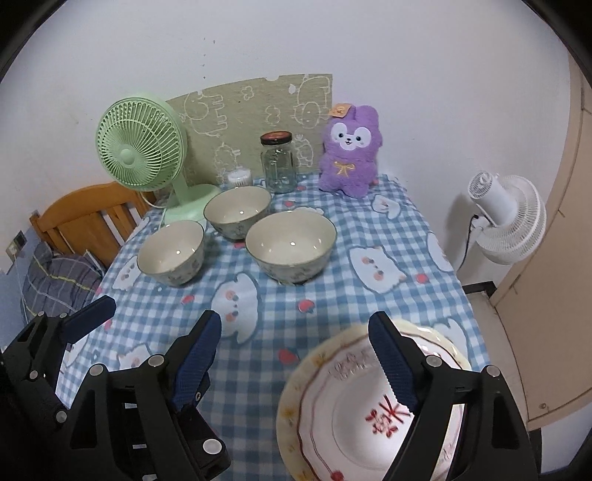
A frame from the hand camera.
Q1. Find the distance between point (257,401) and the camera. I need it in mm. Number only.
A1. 220

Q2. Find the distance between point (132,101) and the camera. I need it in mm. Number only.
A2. 251

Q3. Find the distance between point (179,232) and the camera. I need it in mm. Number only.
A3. 370

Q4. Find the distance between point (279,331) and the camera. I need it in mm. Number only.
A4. 288

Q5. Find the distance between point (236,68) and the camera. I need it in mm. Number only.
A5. 390

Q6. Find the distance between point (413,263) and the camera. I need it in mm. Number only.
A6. 349

